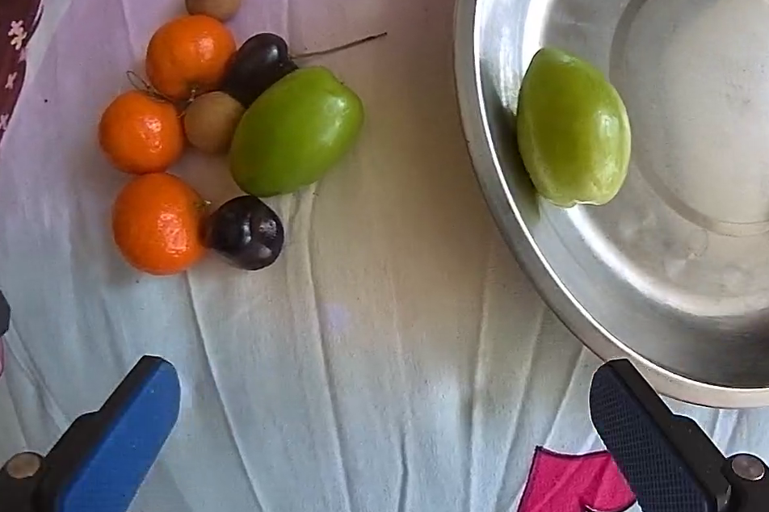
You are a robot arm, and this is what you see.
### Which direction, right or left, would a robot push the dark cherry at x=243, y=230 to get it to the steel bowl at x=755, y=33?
right

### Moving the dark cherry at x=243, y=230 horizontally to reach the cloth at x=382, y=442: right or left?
right

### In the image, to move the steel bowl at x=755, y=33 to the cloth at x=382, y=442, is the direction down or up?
down

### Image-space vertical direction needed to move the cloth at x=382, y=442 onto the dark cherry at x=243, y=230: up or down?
up

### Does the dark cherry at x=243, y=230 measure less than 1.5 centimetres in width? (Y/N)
N

